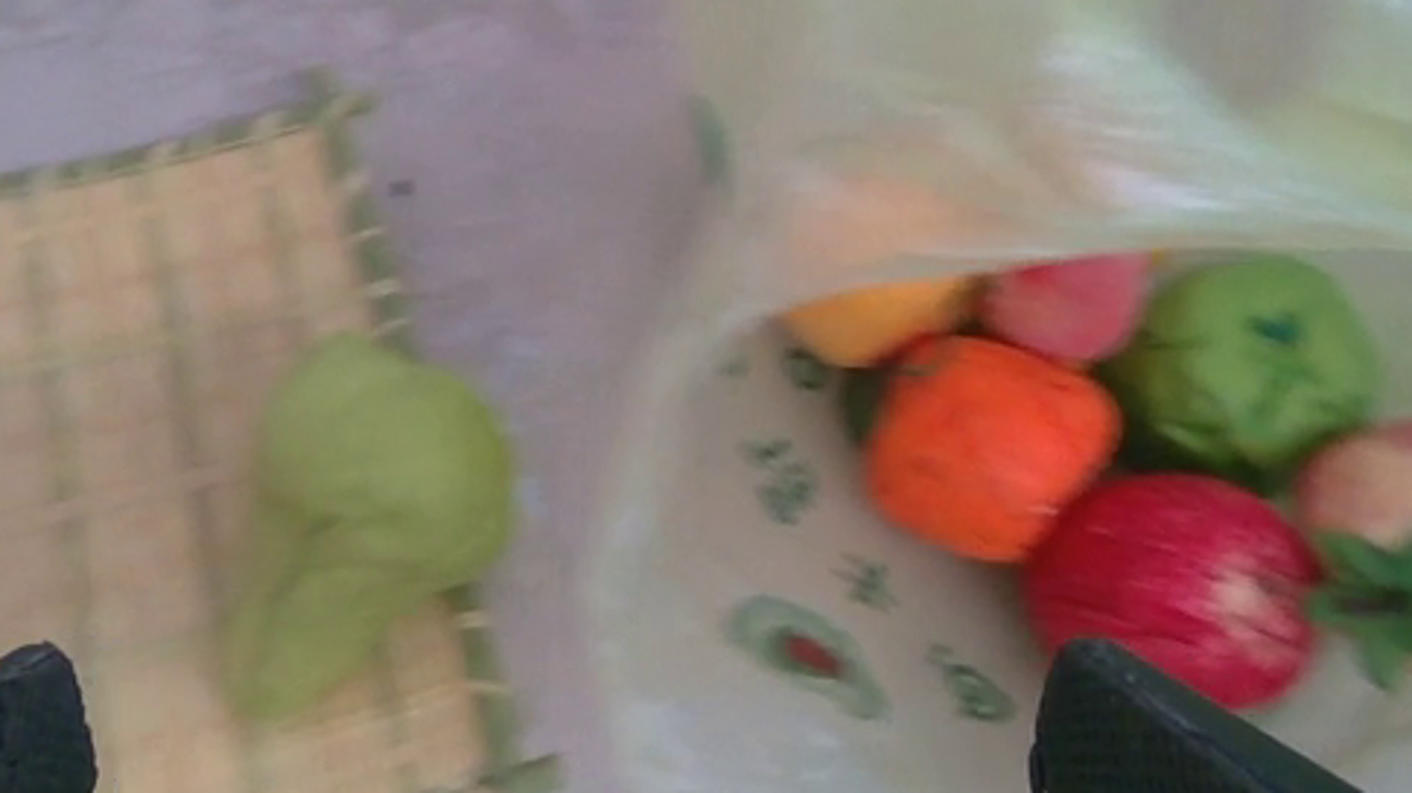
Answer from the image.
**If someone named the wrong side of the red fruit at [1177, 567] for the green fruit at [386, 508] from the camera's view, which side would a correction say: right or left?**
left

**Packing a shelf left to right in the order shown in the photo, does the green fruit at [386, 508] go in before or after the red fruit at [1177, 567]?**
before

